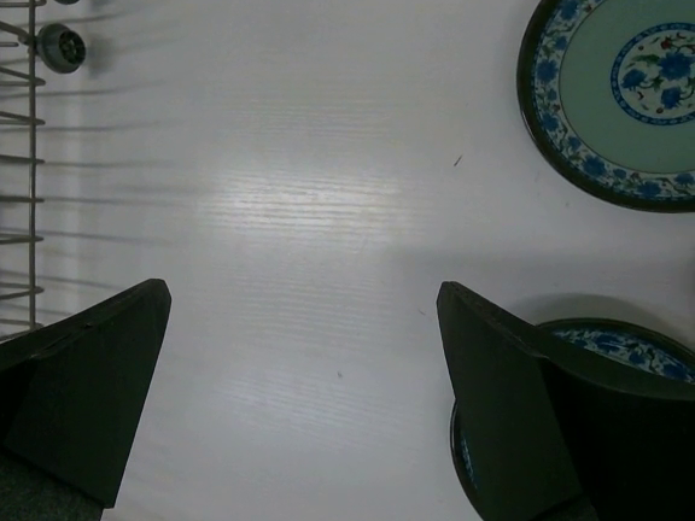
how far to the plate at 607,51 from the fingertips
Report lengths in inches. Just the number. Answer: 9.1
